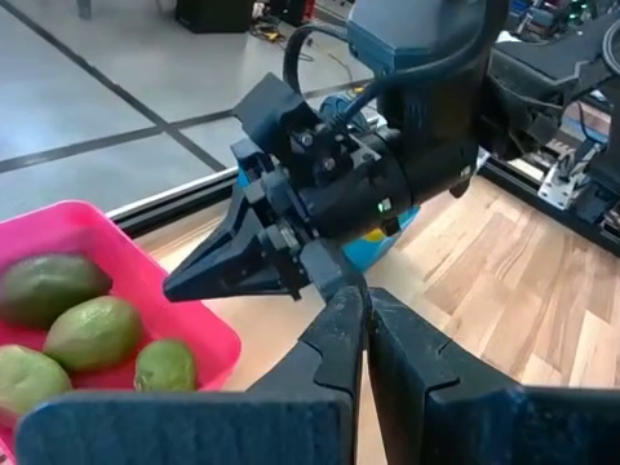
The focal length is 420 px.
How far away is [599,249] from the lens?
651 mm

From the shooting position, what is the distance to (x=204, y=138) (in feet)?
7.349

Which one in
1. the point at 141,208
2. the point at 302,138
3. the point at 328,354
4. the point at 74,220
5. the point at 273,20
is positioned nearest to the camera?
the point at 328,354

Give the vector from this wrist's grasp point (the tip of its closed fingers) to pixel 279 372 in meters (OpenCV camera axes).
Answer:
(-0.019, 0.001, -0.046)

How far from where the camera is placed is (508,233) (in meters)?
0.611

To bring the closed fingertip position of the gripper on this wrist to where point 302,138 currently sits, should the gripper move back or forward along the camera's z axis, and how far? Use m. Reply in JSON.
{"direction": "forward", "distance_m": 0.102}

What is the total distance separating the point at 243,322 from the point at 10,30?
3.076m

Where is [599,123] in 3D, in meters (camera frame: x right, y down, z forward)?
(1.016, -0.383, 1.410)

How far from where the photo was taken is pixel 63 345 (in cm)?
27.2

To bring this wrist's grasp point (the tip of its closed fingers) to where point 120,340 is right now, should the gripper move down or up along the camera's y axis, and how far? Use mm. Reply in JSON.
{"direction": "down", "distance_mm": 53}

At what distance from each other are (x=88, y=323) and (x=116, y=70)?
2704mm

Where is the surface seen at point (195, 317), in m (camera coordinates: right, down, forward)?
(-0.079, 0.059, 0.294)

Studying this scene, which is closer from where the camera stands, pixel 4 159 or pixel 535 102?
pixel 535 102

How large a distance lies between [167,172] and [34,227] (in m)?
1.710

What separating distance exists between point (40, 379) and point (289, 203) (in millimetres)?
179

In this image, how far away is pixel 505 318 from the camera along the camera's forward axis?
1.520 feet

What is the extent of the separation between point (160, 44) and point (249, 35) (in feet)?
3.137

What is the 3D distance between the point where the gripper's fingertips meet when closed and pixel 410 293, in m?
0.359

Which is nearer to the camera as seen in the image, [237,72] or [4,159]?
[4,159]

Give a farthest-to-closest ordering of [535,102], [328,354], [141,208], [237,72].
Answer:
[237,72]
[141,208]
[535,102]
[328,354]

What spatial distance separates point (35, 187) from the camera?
1641 millimetres

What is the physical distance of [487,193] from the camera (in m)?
0.693

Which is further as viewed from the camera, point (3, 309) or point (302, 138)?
point (3, 309)

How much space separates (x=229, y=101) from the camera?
2653 mm

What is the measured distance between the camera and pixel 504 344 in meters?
0.432

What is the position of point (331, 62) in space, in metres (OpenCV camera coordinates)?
(0.195, -1.523, 3.748)

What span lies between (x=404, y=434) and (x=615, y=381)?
0.498 m
